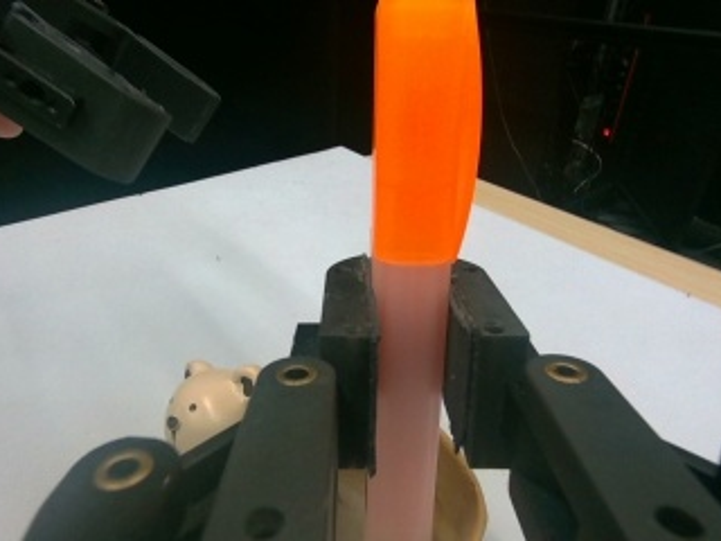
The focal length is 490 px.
Query: For this image, determine the depth of the orange-capped pen near (426, 170). Answer in a sentence.
Result: The orange-capped pen near (426, 170) lies at roughly 7.1 centimeters from the camera.
Query: Please compute the straight-line distance between the orange-capped pen near (426, 170) and the bear cup near (208, 404). Answer in a sentence.
Result: The orange-capped pen near (426, 170) and the bear cup near (208, 404) are 6.2 centimeters apart.
Query: What distance is the bear cup near (208, 404) from the camera at? Answer in a sentence.
Result: In camera coordinates, the bear cup near (208, 404) has a depth of 9.6 centimeters.
Query: Seen from the camera, which is farther off, pixel (469, 479) or pixel (316, 39)? Answer in a sentence.
Result: Comparing pixel (316, 39) and pixel (469, 479), the more distant object is pixel (316, 39).
Query: Compute the depth of pixel (138, 336) in camera coordinates. Answer in a sentence.
Result: In camera coordinates, pixel (138, 336) has a depth of 29.2 centimeters.
